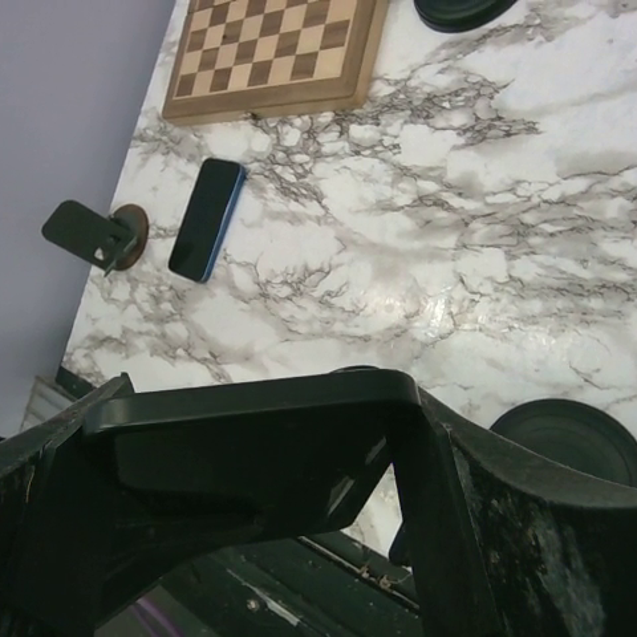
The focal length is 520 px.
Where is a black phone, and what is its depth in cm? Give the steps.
Pixel: (220, 178)
Edges: (186, 276), (226, 161)
Size in the image = sqrt((226 - 186)^2 + (276 - 161)^2) = 122 px
Physical size: about 14.4 cm
Depth = focal length * physical size / size in the image = 520 * 14.4 / 122 = 61.4 cm
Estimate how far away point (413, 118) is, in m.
0.492
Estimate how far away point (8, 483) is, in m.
0.082
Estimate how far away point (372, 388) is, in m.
0.103
